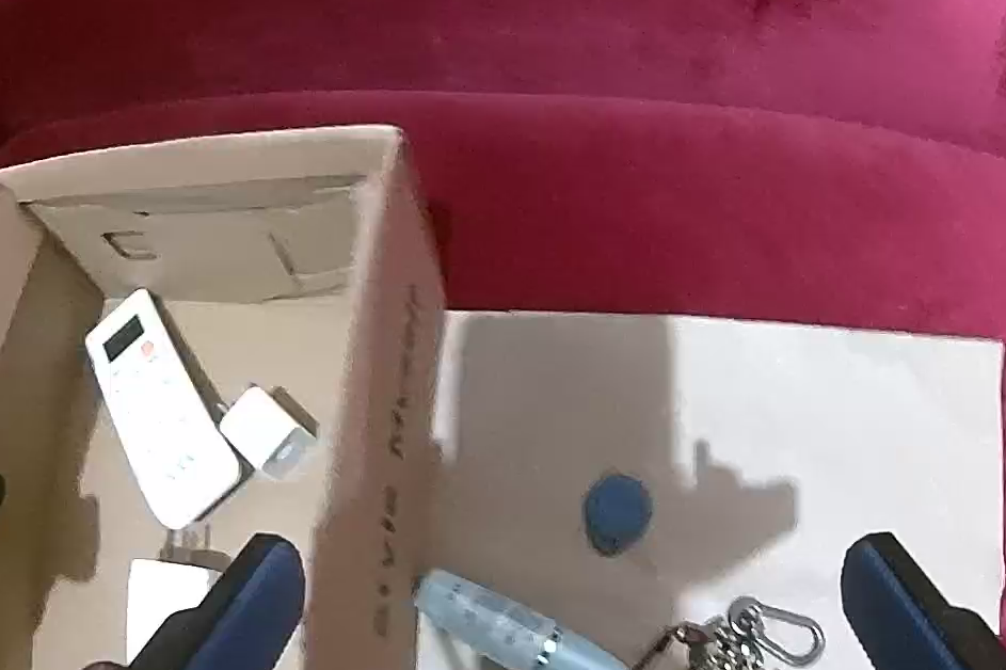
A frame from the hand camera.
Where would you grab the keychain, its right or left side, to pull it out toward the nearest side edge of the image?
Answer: right
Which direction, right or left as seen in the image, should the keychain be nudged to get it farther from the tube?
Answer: right
